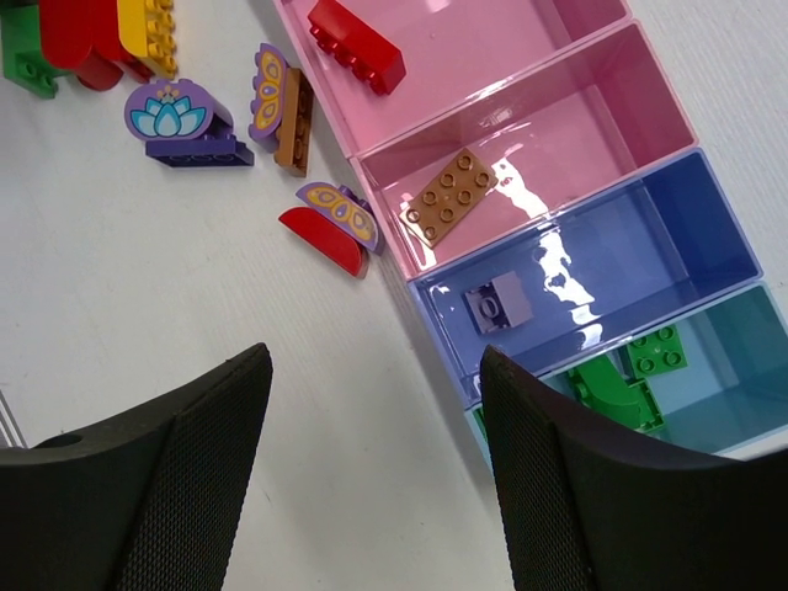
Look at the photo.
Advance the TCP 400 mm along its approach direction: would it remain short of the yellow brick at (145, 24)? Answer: No.
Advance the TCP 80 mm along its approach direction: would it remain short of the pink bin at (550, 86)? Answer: Yes.
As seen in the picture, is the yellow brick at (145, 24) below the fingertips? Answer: No.
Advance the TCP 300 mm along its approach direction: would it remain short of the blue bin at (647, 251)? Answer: No.
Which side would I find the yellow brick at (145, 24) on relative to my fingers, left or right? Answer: left
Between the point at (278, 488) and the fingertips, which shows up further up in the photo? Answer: The fingertips.
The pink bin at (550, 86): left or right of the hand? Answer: right
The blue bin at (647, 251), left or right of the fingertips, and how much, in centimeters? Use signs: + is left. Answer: -17.0
